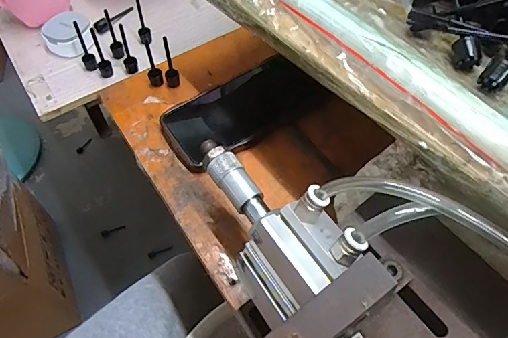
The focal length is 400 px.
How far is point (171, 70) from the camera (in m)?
0.42
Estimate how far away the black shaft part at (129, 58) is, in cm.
44.7
